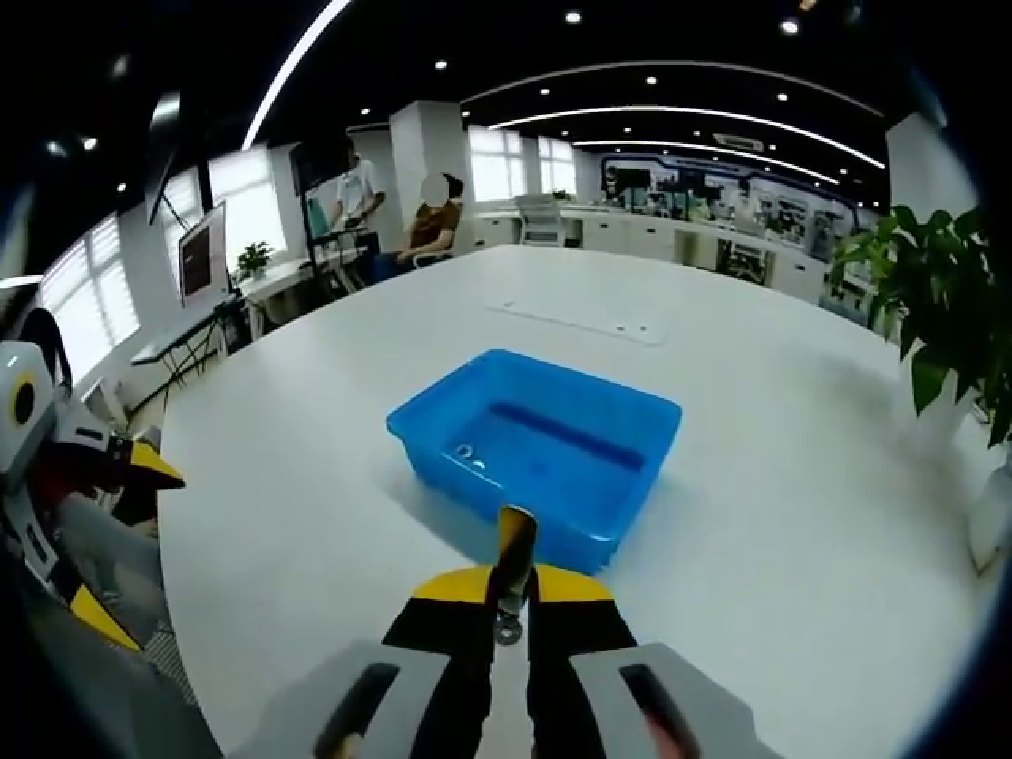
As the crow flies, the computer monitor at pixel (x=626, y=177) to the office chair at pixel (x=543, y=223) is 101.6 inches.
